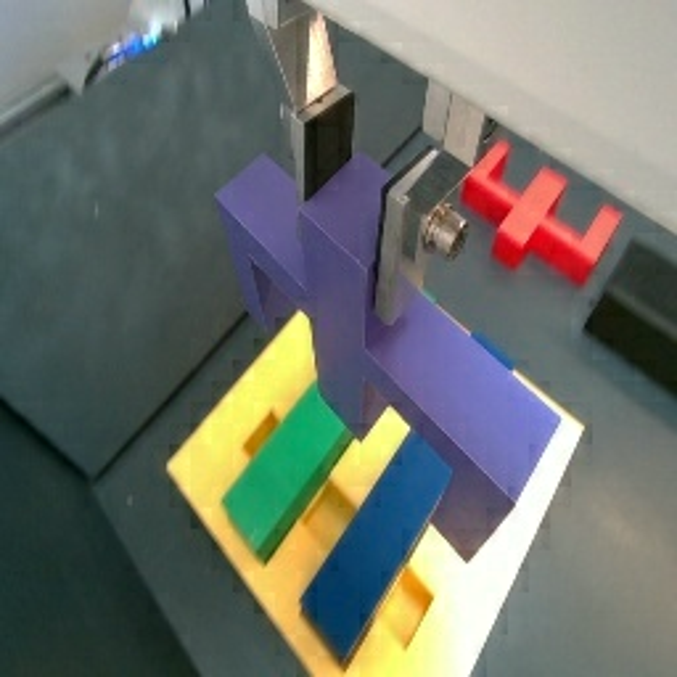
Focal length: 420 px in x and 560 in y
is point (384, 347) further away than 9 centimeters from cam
yes

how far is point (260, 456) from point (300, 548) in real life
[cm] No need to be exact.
around 6 centimeters

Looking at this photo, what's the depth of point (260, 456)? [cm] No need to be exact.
around 29 centimeters

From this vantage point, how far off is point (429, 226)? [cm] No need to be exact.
around 11 centimeters

